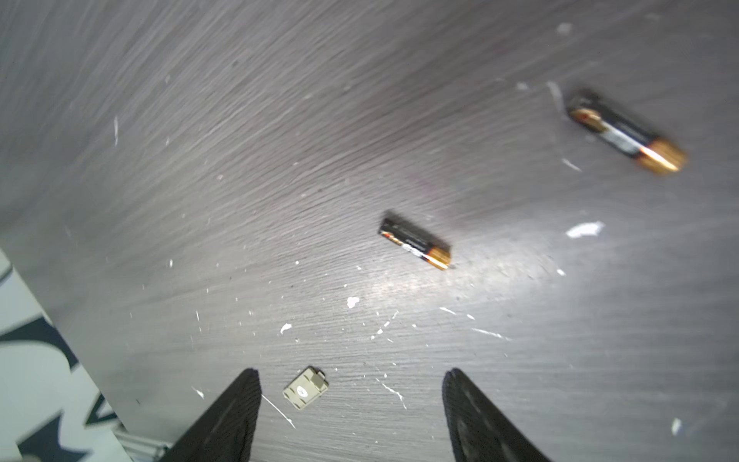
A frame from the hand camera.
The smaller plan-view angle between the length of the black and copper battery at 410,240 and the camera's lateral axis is 25°.
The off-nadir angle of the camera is 27°.
